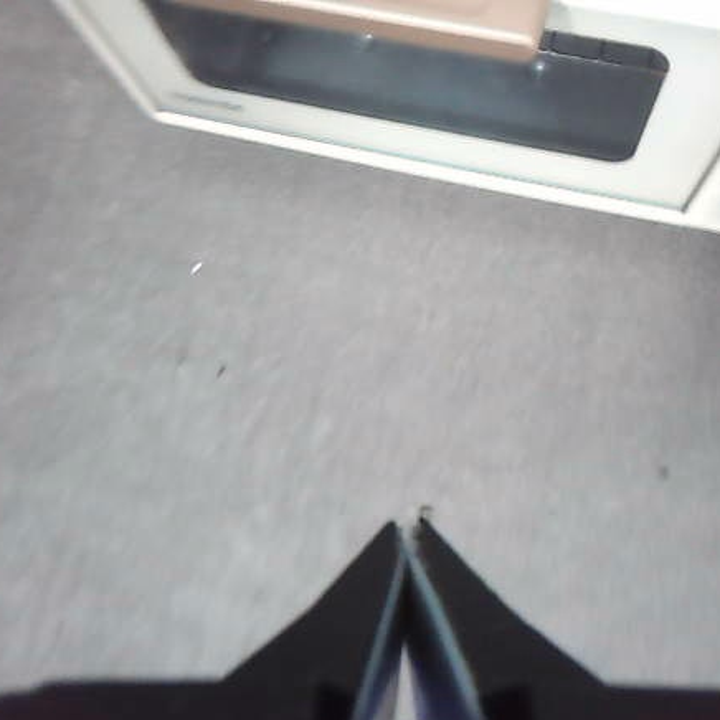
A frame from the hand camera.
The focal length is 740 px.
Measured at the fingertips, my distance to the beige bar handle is 18 centimeters.
